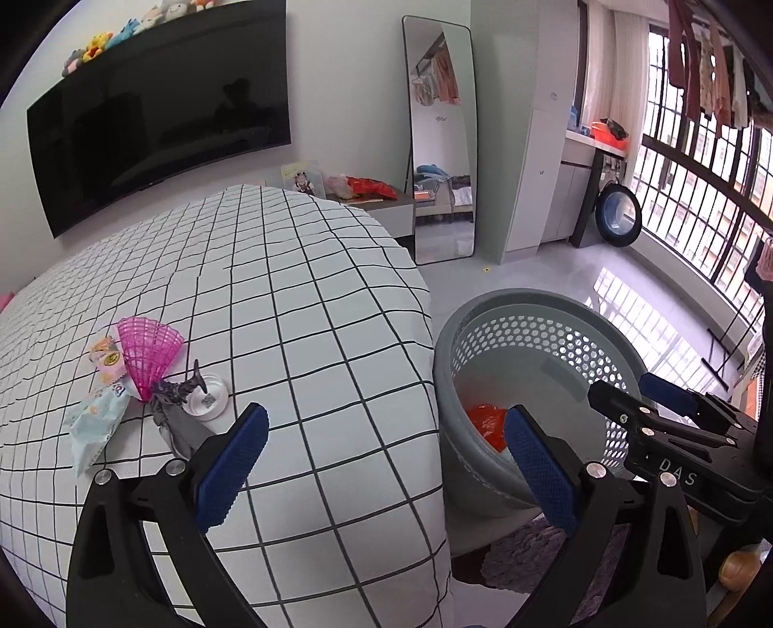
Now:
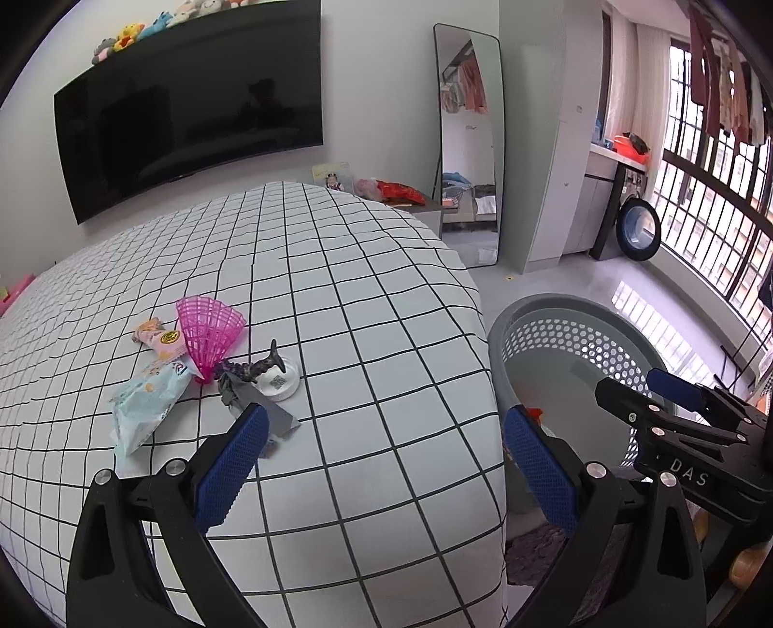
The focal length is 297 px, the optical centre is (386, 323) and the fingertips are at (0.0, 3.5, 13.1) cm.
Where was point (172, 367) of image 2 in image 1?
[112, 389]
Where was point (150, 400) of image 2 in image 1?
[95, 422]
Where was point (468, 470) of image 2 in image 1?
[394, 497]
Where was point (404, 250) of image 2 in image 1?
[348, 251]
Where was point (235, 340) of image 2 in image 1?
[173, 358]
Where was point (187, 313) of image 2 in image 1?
[126, 334]
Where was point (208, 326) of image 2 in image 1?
[145, 347]
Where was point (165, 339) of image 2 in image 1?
[107, 361]
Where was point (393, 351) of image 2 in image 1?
[321, 365]
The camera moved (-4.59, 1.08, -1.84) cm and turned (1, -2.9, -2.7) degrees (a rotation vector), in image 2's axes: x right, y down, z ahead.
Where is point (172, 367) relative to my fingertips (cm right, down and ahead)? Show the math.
Same point in image 1: (112, 389)
Lens distortion: too large to triangulate
Estimated depth: about 18.1 cm
Right of the camera: about -16.4 cm
Down from the camera: about 3.4 cm
From the fingertips = (right, down, depth) - fingertips = (-16.4, 3.4, 18.1) - (0.0, 3.5, 13.1) = (-16.4, -0.1, 5.0) cm
Between the fingers? no
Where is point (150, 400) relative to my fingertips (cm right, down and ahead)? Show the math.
Same point in image 1: (95, 422)
Lens distortion: too large to triangulate
Estimated depth: about 16.0 cm
Right of the camera: about -17.3 cm
Down from the camera: about 5.6 cm
From the fingertips = (right, down, depth) - fingertips = (-17.3, 5.6, 16.0) - (0.0, 3.5, 13.1) = (-17.3, 2.1, 2.9) cm
Between the fingers? no
